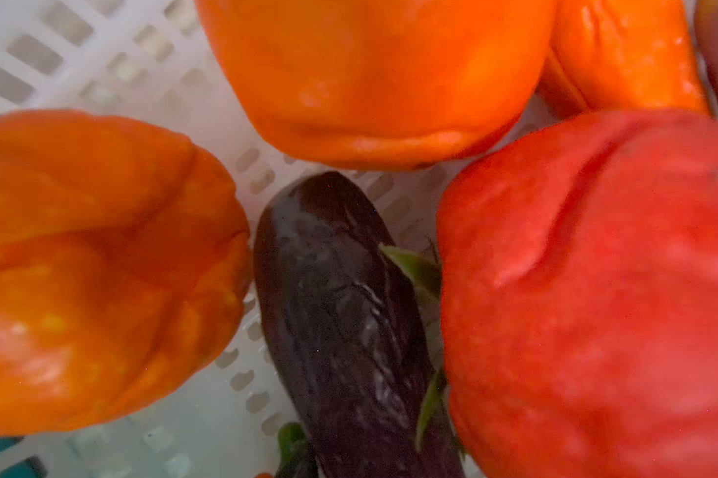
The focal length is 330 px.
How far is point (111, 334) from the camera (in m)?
0.06
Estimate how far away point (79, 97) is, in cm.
8.9
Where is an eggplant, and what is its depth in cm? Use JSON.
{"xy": [342, 325], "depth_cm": 7.3}
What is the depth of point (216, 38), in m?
0.06
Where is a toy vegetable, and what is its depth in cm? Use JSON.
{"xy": [96, 227], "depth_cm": 6.3}
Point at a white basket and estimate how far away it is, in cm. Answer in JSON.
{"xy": [132, 55], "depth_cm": 9.0}
